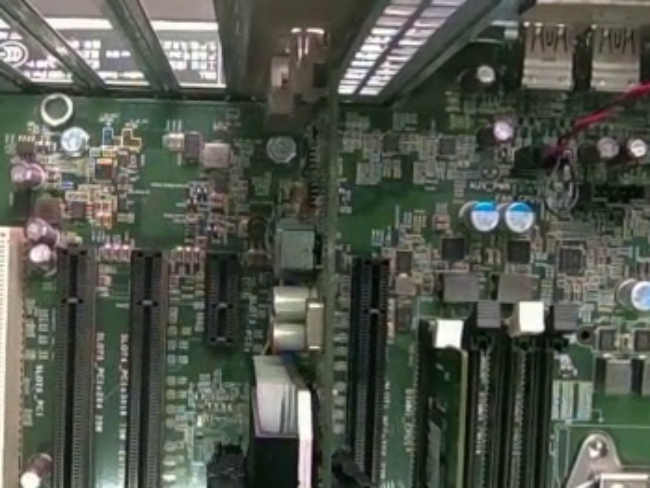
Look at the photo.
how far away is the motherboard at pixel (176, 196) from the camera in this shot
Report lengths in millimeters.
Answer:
204 millimeters
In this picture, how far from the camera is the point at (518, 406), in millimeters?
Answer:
213 millimeters
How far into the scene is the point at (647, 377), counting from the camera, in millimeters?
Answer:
213 millimeters
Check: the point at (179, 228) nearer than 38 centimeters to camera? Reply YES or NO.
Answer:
YES
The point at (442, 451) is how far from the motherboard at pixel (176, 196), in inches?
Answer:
4.1 inches
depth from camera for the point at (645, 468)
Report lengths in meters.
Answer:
0.218 meters
